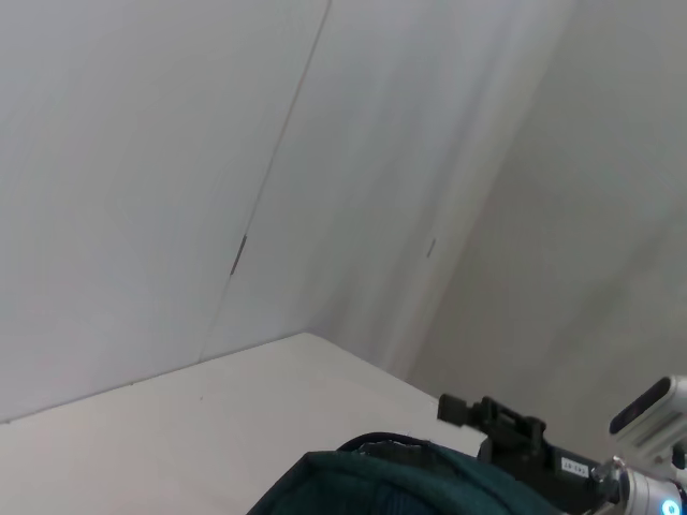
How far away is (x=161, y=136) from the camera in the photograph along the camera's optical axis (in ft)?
1.519

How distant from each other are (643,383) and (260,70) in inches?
48.91

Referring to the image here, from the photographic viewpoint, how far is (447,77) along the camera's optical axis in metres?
0.913

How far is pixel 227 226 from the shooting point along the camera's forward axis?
59.0cm

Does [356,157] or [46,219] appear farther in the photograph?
[356,157]

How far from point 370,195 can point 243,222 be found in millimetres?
289

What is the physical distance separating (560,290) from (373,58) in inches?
38.00

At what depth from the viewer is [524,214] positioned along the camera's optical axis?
150.6cm

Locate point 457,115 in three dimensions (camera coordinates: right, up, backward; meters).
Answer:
(0.191, 0.229, -1.034)

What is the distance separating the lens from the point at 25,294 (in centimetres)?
41.9

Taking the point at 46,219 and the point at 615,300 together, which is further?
the point at 615,300

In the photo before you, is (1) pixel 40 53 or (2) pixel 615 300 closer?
(1) pixel 40 53

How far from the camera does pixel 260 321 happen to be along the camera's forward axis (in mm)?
745

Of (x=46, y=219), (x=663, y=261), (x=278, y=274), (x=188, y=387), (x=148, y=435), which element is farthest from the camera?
(x=663, y=261)

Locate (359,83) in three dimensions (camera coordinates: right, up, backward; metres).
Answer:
(0.024, 0.187, -0.690)

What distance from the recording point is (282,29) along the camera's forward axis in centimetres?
53.0

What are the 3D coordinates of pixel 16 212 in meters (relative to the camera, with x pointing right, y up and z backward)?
(-0.187, 0.028, -0.385)

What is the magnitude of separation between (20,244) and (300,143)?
0.303 meters

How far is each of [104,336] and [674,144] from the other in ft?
4.225

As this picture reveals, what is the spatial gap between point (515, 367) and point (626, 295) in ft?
0.955

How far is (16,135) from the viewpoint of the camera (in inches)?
14.26

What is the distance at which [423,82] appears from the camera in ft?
2.777

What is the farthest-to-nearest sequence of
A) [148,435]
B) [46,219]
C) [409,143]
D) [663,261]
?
[663,261]
[409,143]
[148,435]
[46,219]
